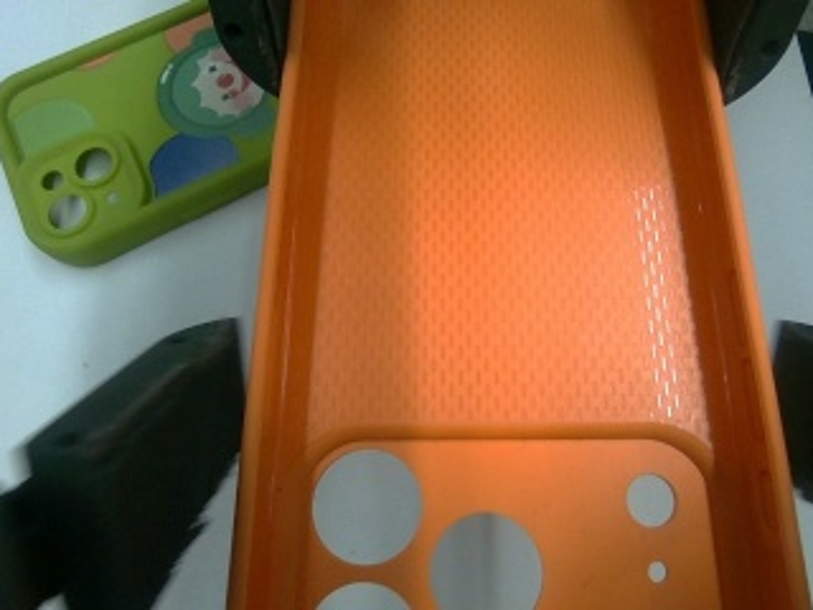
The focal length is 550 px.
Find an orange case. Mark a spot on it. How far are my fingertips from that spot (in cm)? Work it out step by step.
Where the fingertips would meet: pixel (501, 341), depth ≈ 11.4 cm
Orange case: pixel (501, 255), depth ≈ 9.9 cm
Ahead = object depth - fingertip depth = 9.9 - 11.4 = -1.5 cm
Right of the fingertips ≈ -0.1 cm
Down from the fingertips ≈ -1.6 cm
Distance = √(ahead² + right² + down²) = √((-1.5)² + (-0.1)² + (-1.6)²) = 2.2 cm
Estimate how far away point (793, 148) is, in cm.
19.8
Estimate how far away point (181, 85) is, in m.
0.192
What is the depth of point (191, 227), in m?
0.189
